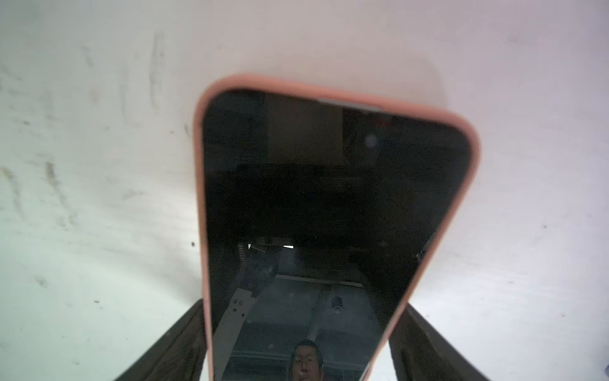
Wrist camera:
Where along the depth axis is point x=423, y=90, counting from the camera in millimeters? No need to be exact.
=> Point x=423, y=90 sits about 58 millimetres away.
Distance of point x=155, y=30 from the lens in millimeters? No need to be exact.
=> I'd estimate 54 millimetres.
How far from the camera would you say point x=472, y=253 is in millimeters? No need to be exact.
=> Roughly 81 millimetres from the viewpoint.
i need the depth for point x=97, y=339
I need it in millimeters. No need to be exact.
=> 107 millimetres, roughly.
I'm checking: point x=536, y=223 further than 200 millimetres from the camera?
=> nope
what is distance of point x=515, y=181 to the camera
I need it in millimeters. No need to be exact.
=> It's 69 millimetres away.
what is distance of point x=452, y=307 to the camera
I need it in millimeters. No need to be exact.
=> Roughly 94 millimetres from the viewpoint.
